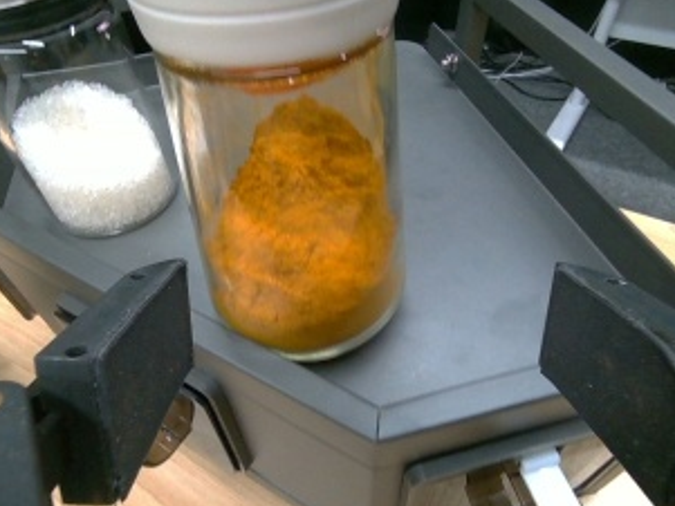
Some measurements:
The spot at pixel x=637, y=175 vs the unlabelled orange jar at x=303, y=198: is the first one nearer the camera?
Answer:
Nope
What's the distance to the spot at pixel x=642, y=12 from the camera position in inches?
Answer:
Approx. 57.4 inches
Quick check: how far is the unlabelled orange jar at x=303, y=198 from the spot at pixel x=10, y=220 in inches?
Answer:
Approx. 5.3 inches
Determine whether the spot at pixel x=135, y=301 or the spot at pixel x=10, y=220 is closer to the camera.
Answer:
The spot at pixel x=135, y=301
